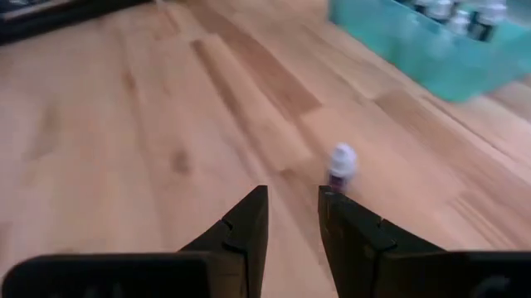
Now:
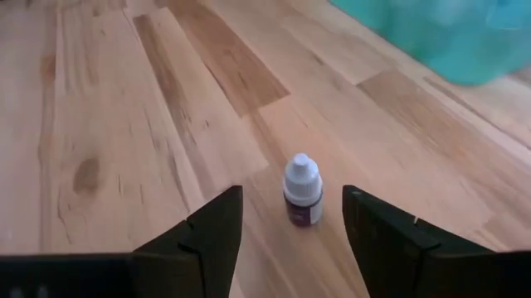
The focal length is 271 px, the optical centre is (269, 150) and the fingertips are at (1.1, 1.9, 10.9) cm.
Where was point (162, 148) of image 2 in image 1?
[231, 144]
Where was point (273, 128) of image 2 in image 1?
[312, 130]
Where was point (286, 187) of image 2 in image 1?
[333, 166]
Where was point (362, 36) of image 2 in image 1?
[375, 62]
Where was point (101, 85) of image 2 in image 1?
[175, 98]
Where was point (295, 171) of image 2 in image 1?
[341, 155]
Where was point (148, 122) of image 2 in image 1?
[217, 126]
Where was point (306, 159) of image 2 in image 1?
[346, 146]
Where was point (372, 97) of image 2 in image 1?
[384, 109]
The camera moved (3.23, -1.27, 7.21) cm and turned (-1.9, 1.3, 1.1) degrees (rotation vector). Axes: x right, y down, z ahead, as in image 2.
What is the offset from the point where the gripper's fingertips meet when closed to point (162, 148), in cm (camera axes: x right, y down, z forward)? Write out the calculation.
In image 1: (231, 144)
Lens distortion: small
Without the rotation = (231, 144) rotated by (1.9, -1.3, -1.1) degrees = (224, 136)
Parallax in x = 224 − 162 = 62 px
Pixels from centre = 224 − 269 = -45 px
Depth = (focal length × move right − pixels from centre × move ahead) / parallax = (271 × 3.23 − (-45) × 7.21) / 62 = (875.33 − (-324.45)) / 62 = 1199.78 / 62 = 19.4 cm
Right of the camera = (x − centre x) × depth / focal length = (162 − 269) × 19.4 / 271 = -7.7 cm
Down from the camera = (y − centre y) × depth / focal length = (148 − 150) × 19.4 / 271 = -0.1 cm
From the fingertips = (right, down, depth) − fingertips = (-7.7, -0.1, 19.4) − (1.1, 1.9, 10.9) = (-8.8, -2.0, 8.5) cm
Is that point where the fingertips would close? no
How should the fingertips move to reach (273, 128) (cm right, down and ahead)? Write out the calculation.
In image 1: (312, 130)
Lens distortion: small
Without the rotation = (312, 130) rotated by (1.9, -1.3, -1.1) degrees = (305, 120)
Parallax in x = 305 − 273 = 32 px
Pixels from centre = 305 − 269 = 36 px
Depth = (focal length × move right − pixels from centre × move ahead) / parallax = (271 × 3.23 − 36 × 7.21) / 32 = (875.33 − 259.56) / 32 = 615.77 / 32 = 19.2 cm
Right of the camera = (x − centre x) × depth / focal length = (273 − 269) × 19.2 / 271 = 0.3 cm
Down from the camera = (y − centre y) × depth / focal length = (128 − 150) × 19.2 / 271 = -1.6 cm
From the fingertips = (right, down, depth) − fingertips = (0.3, -1.6, 19.2) − (1.1, 1.9, 10.9) = (-0.8, -3.5, 8.3) cm
Is that point where the fingertips would close? no
